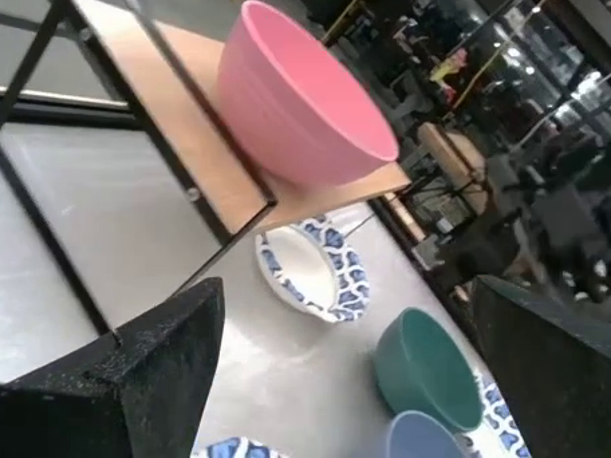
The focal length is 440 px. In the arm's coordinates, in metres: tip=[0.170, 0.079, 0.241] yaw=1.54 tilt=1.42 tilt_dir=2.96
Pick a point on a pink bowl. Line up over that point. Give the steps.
Pink bowl: at (303, 118)
Going straight down, the gripper lands: below the picture
Gap right in the picture: about -0.004 m
Gap up in the picture: about 0.161 m
Picture right, in the arm's axes = (cos(yaw), sin(yaw)) = (cos(1.54), sin(1.54)) = (0.031, 1.000)
Picture up, in the arm's axes = (-sin(yaw), cos(yaw)) = (-1.000, 0.031)
Move = gap right * picture right + gap up * picture up = -0.004 * (0.031, 1.000) + 0.161 * (-1.000, 0.031) = (-0.161, 0.001) m
Target = tip + move = (0.170, 0.079) + (-0.161, 0.001) = (0.009, 0.080) m
Length of the move = sqrt((-0.161)^2 + 0.001^2) = 0.161 m
Lined up already (within 0.02 m)? 0.161 >= 0.02, so no
